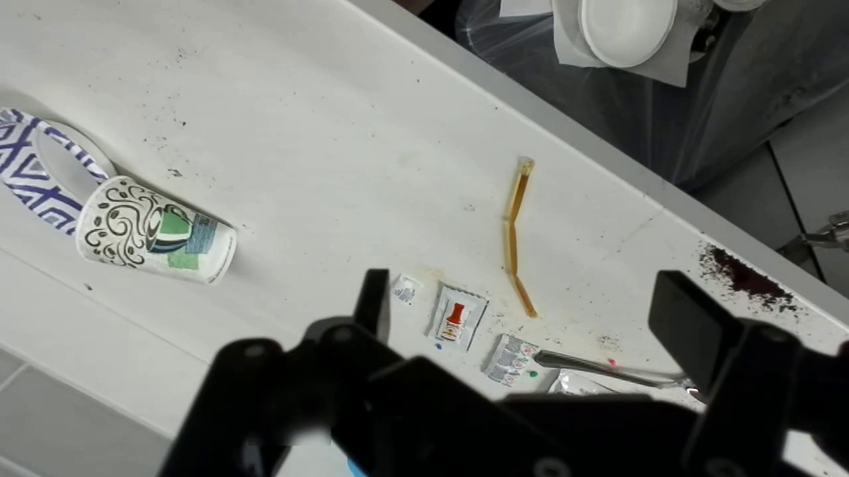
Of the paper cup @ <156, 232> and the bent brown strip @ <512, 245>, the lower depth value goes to the bent brown strip.
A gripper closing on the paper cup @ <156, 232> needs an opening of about 7.6 cm.
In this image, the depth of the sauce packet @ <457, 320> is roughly 46.2 cm.
